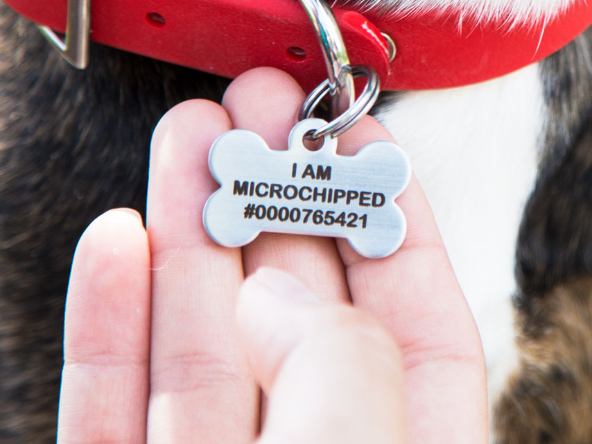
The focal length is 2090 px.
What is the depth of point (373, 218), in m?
0.403
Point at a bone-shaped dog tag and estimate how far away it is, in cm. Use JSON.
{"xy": [306, 190], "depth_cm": 40.2}
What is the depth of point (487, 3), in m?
0.443
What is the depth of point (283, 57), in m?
0.416
